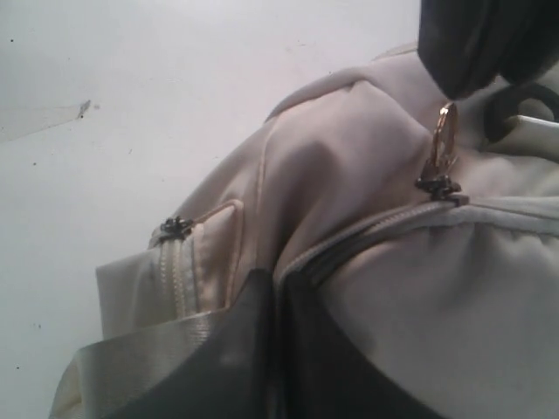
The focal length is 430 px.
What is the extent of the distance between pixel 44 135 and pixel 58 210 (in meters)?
0.053

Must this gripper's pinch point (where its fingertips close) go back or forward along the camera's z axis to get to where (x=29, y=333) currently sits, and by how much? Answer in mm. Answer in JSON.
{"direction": "forward", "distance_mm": 116}

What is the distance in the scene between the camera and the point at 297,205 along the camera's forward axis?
0.408 feet

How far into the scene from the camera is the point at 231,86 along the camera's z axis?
0.339 metres

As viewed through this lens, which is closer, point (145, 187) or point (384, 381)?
point (384, 381)

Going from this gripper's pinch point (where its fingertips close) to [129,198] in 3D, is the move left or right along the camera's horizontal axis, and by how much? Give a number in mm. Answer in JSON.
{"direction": "left", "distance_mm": 96}

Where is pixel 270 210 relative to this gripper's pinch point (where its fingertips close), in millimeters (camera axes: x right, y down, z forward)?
(-2, -26, 3)

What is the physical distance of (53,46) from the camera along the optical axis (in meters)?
0.308

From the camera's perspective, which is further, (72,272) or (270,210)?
(72,272)

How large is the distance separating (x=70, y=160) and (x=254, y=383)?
0.831 ft

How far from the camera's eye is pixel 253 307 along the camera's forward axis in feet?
0.308

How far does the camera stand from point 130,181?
0.286 metres

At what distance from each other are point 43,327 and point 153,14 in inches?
9.54

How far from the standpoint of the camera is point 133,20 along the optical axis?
0.337 metres

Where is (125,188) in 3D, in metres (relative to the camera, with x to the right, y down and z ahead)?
(-0.100, -0.001, 0.282)

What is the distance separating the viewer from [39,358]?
232mm

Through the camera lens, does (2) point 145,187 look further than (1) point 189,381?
Yes

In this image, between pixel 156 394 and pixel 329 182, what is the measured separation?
2.93 inches

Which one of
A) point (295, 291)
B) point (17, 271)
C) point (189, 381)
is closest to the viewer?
point (189, 381)

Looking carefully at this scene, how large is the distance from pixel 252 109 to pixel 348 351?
0.903 feet

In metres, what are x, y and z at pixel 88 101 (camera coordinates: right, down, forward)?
(-0.131, -0.061, 0.299)

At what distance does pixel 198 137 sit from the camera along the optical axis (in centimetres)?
31.3

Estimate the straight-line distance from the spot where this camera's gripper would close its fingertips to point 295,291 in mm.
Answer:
20

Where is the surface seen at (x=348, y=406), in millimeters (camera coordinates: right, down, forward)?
(10, 31, 62)

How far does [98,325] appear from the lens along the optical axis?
247 mm

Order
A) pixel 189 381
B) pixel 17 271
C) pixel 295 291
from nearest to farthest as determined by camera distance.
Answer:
pixel 189 381 → pixel 295 291 → pixel 17 271

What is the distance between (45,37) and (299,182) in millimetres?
274
